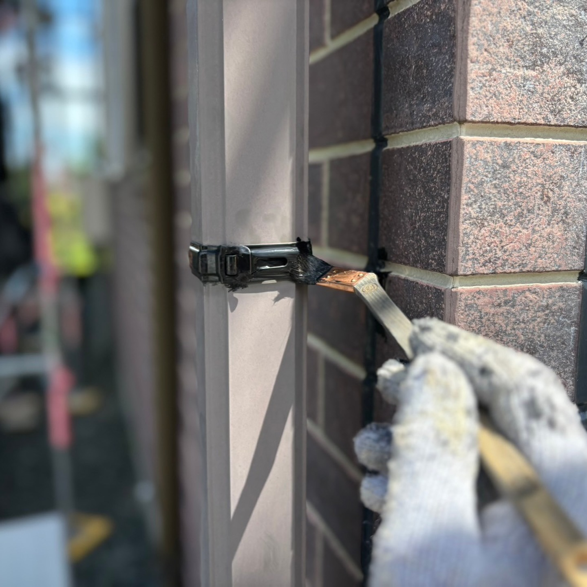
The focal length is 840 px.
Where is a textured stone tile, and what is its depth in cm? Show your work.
Location: (526, 321)
Endpoints: (451, 294), (576, 338)
Apparent size = √((576 - 451)² + (338 - 294)²) = 133 px
Real size ≈ 8.2 cm
Depth = focal length · real size / apparent size = 840 · 8.2 / 133 = 51.8 cm
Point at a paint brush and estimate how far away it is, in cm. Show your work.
Location: (359, 287)
Endpoints: (298, 255), (411, 329)
Apparent size = √((411 - 298)² + (329 - 255)²) = 135 px
Real size ≈ 7.9 cm
Depth = focal length · real size / apparent size = 840 · 7.9 / 135 = 49.2 cm
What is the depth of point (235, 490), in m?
0.531
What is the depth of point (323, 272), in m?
0.522
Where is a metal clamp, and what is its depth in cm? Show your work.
Location: (244, 262)
Endpoints: (190, 266), (311, 253)
Apparent size = √((311 - 190)² + (266 - 253)²) = 122 px
Real size ≈ 7.4 cm
Depth = focal length · real size / apparent size = 840 · 7.4 / 122 = 51.0 cm
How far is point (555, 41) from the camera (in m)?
0.490
